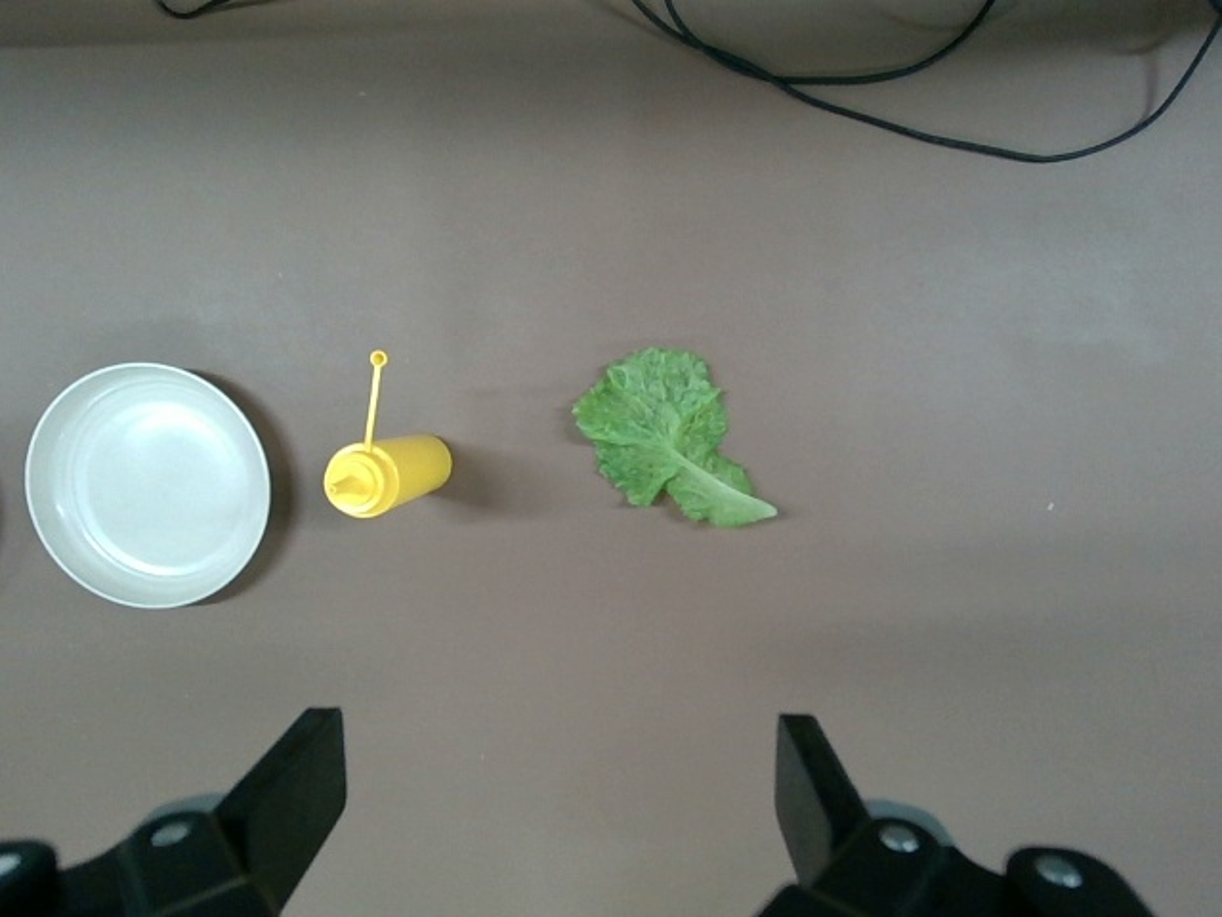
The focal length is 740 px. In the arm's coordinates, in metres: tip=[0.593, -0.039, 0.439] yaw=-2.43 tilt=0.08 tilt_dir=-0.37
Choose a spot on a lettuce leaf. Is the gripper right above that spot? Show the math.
Lettuce leaf: pixel (669, 436)
Spot straight below the gripper: (618, 508)
Error right in the image ≈ 0.040 m
Error up in the image ≈ 0.059 m
Image right, in the arm's axes = (cos(yaw), sin(yaw)) = (cos(-2.43), sin(-2.43)) = (-0.757, -0.653)
Image up, in the arm's axes = (-sin(yaw), cos(yaw)) = (0.653, -0.757)
Move = error right × image right + error up × image up = 0.040 × (-0.757, -0.653) + 0.059 × (0.653, -0.757) = (0.008, -0.071) m
Goal = tip + move = (0.593, -0.039) + (0.008, -0.071) = (0.601, -0.110) m
Length of the move = √(0.008² + (-0.071)²) = 0.071 m
Lined up (within 0.02 m)? 0.071 ≥ 0.02, so no
